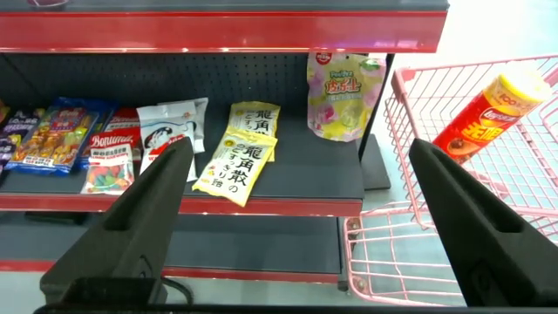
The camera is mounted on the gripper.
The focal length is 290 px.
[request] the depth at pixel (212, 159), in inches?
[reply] around 26.7 inches
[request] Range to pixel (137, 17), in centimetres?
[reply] around 29.9 centimetres
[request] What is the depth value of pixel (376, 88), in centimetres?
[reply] around 63.1 centimetres
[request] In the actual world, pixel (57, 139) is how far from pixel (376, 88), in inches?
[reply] around 30.3 inches
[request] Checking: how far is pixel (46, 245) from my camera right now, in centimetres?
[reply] around 99.8 centimetres
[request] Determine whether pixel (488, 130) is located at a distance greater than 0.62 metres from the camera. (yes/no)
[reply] no
